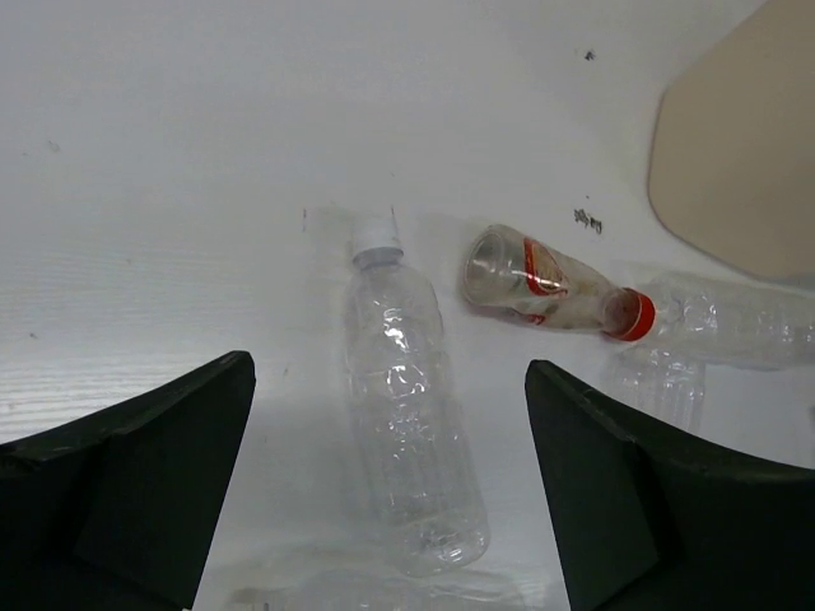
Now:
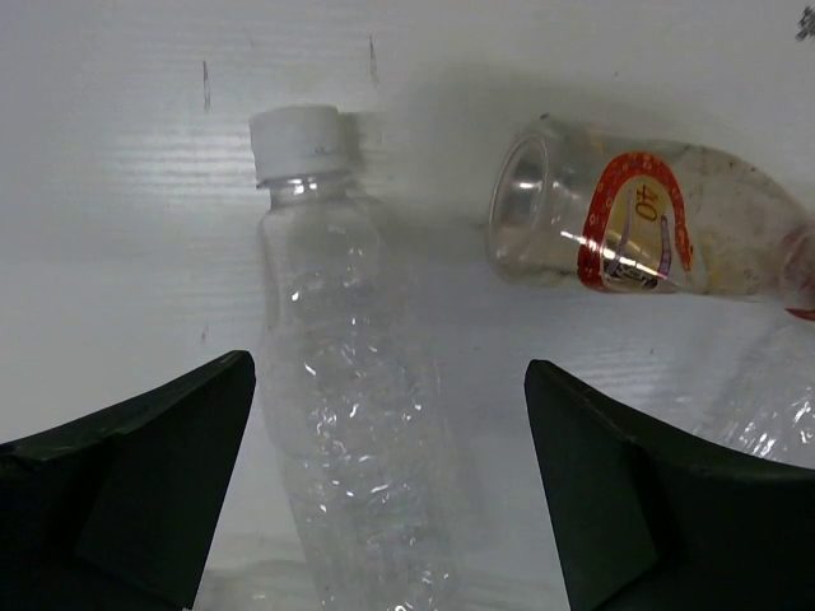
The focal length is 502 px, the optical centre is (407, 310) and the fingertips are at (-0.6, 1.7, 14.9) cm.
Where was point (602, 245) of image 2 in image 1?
[533, 273]
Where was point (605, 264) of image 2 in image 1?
[535, 282]
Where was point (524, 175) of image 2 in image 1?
[480, 257]
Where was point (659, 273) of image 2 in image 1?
[565, 289]
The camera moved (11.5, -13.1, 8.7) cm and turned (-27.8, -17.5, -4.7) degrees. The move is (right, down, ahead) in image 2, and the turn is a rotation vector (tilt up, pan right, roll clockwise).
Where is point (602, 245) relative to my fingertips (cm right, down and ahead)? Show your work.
Same point in image 1: (533, 273)
Lens distortion: small
With the camera's turn undone = (533, 273) rotated by (27.8, 17.5, 4.7) degrees = (779, -12)
Parallax in y = -12 - 245 = -257 px
Pixels from centre = -12 - 310 = -322 px
Depth = (focal length * move down - pixels from centre * move ahead) / parallax = (502 * (-13.1) - (-322) * 8.7) / (-257) = (-6576.2 - (-2801.4)) / (-257) = -3774.8 / (-257) = 14.7 cm
Right of the camera = (x - centre x) * depth / focal length = (602 - 407) * 14.7 / 502 = 5.7 cm
Down from the camera = (y - centre y) * depth / focal length = (245 - 310) * 14.7 / 502 = -1.9 cm
Offset = (right, down, depth) - fingertips = (5.7, -1.9, 14.7) - (-0.6, 1.7, 14.9) = (6.3, -3.6, -0.2) cm
Would the fingertips close on that exact spot? no
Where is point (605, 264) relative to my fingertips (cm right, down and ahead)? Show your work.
Same point in image 1: (535, 282)
Lens distortion: small
With the camera's turn undone = (535, 282) rotated by (27.8, 17.5, 4.7) degrees = (778, 2)
Parallax in y = 2 - 264 = -262 px
Pixels from centre = 2 - 310 = -308 px
Depth = (focal length * move down - pixels from centre * move ahead) / parallax = (502 * (-13.1) - (-308) * 8.7) / (-262) = (-6576.2 - (-2679.6)) / (-262) = -3896.6 / (-262) = 14.9 cm
Right of the camera = (x - centre x) * depth / focal length = (605 - 407) * 14.9 / 502 = 5.9 cm
Down from the camera = (y - centre y) * depth / focal length = (264 - 310) * 14.9 / 502 = -1.4 cm
Offset = (right, down, depth) - fingertips = (5.9, -1.4, 14.9) - (-0.6, 1.7, 14.9) = (6.5, -3.1, 0.0) cm
Would the fingertips close on that exact spot? no
